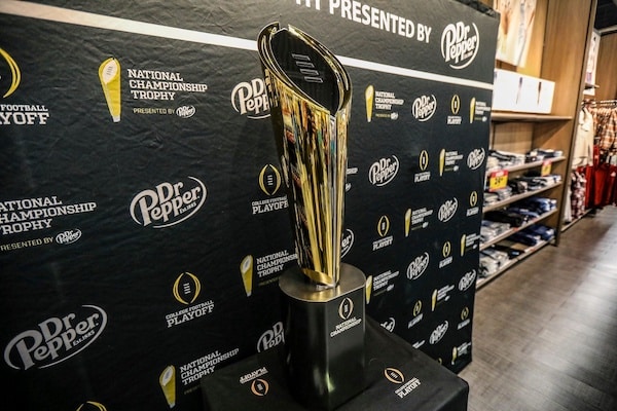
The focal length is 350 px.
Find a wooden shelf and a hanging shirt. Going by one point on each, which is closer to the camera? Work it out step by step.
Wooden shelf: pixel (518, 197), depth ≈ 356.2 cm
Hanging shirt: pixel (583, 140), depth ≈ 466.4 cm
Compare the depths: 356.2 < 466.4
Answer: wooden shelf
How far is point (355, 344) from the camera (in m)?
1.239
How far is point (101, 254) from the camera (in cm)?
125.2
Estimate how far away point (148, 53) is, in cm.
124.3
